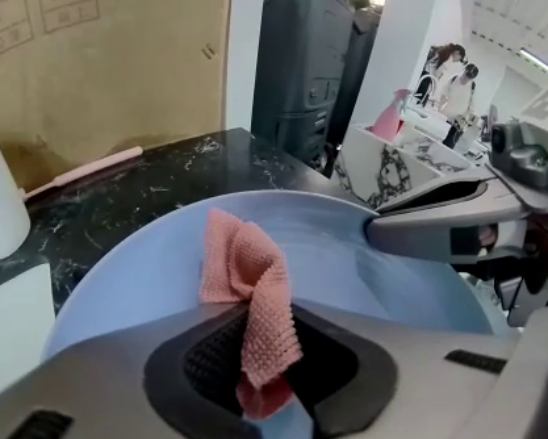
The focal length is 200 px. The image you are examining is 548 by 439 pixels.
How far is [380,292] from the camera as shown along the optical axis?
0.466 feet

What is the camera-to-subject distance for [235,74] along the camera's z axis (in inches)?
16.94

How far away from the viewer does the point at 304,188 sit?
0.22 meters

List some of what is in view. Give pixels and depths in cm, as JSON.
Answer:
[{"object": "pink waffle-weave cloth", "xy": [245, 291], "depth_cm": 10.5}]

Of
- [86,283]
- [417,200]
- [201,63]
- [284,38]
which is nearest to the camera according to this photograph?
[86,283]

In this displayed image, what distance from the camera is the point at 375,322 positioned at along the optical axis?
0.247ft

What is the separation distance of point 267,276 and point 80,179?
0.24m

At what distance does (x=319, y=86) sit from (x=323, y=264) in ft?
2.68

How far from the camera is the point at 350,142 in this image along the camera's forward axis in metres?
0.61

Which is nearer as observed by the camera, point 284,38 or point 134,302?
point 134,302

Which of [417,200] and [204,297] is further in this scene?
[417,200]

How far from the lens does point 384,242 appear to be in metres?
0.13

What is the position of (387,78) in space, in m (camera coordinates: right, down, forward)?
(0.576, -0.694, 0.784)

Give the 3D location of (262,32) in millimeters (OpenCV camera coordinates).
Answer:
(-33, -630, 507)

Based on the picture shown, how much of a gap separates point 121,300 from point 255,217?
0.10m

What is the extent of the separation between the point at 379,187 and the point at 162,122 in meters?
0.62

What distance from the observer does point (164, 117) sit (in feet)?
0.69

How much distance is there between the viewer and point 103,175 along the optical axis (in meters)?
0.18
